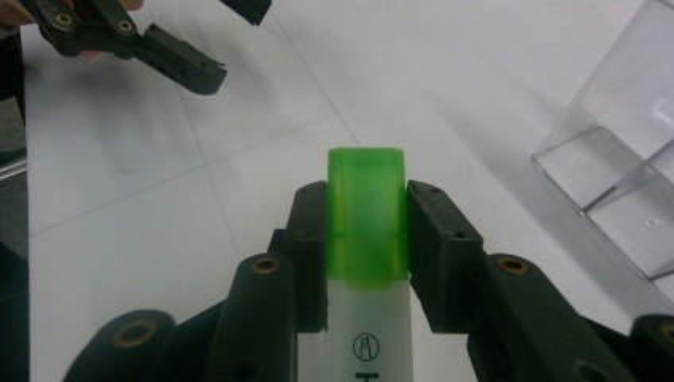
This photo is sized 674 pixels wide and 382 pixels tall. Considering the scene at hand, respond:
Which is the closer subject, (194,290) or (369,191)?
(369,191)

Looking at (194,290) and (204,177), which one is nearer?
(194,290)

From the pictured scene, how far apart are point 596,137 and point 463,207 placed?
0.10m

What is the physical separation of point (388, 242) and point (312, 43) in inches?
9.06

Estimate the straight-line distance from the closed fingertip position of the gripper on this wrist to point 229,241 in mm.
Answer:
105

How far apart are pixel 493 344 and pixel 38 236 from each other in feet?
0.79

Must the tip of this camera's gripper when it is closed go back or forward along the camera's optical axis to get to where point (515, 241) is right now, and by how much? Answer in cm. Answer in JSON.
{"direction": "forward", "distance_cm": 7.0}

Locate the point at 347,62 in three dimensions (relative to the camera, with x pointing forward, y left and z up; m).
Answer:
(0.257, -0.009, 0.096)

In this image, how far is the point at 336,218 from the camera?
0.08m

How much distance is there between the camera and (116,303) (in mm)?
176

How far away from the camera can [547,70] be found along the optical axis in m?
0.24

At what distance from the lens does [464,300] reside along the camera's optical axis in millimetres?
72

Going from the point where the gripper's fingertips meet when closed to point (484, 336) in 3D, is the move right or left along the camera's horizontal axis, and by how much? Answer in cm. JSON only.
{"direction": "right", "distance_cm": 2.0}

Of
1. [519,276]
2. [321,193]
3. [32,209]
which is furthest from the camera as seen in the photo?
[32,209]

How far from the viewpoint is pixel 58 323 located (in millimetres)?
172

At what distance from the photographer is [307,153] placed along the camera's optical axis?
0.22m

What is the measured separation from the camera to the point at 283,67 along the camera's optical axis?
258mm

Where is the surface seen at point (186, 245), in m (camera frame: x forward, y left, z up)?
(0.190, 0.082, -0.030)

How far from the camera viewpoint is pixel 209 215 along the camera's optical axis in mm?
199

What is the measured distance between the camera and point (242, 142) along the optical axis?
224 mm

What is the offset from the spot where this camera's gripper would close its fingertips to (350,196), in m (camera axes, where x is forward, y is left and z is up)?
(-0.028, 0.005, 0.007)

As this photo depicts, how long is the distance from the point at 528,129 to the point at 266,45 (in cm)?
20.0

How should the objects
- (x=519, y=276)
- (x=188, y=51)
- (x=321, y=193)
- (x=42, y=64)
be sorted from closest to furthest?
1. (x=519, y=276)
2. (x=321, y=193)
3. (x=188, y=51)
4. (x=42, y=64)

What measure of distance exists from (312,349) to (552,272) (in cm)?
12.5

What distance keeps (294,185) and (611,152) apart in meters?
0.19

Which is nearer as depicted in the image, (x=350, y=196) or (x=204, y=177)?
(x=350, y=196)

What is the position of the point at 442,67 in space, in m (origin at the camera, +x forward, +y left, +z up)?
(0.250, -0.078, 0.090)
